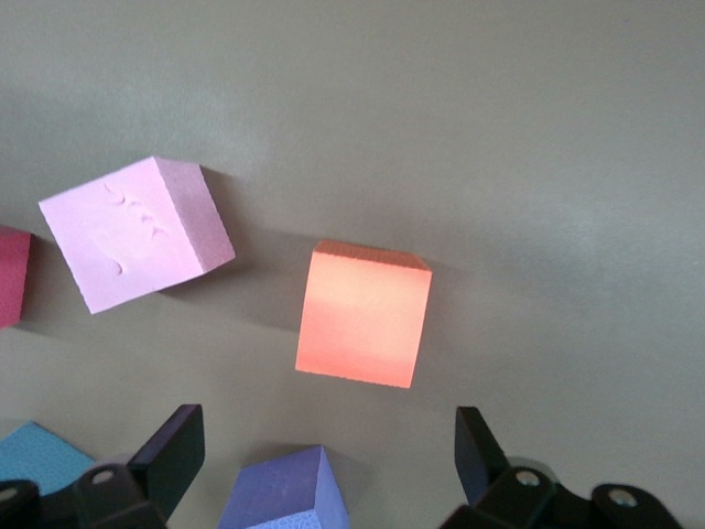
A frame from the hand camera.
**How far away from the viewer does the pink cube at <134, 231> sit? (Unit: cm)**
Maybe 20.5 cm.

**Give the depth of the orange cube at <364, 314> relative to the camera. (Unit: cm)**
Looks like 21.2 cm.

**Which of point <322, 103> or point <572, 429> is the shorter distance from the camera?**
Point <322, 103> is the nearer one.

**Determine the distance from point <263, 260> to the pink cube at <134, 231>. (Unit: cm)**
8.0 cm or so.

**How far does point <405, 139> sit from the orange cube at <364, 314>? (Unit: cm)**
11.1 cm or so.

**Distance of point <542, 487> from the lens? (Unit: cm)**
Depth: 10.1 cm.

**how far is point <542, 487> from point <572, 429> in real life
(Unit: cm)**
About 22.1 cm.

**how far away is point <192, 55> from point <322, 103>
(Unit: cm)**
They're about 8.0 cm apart.

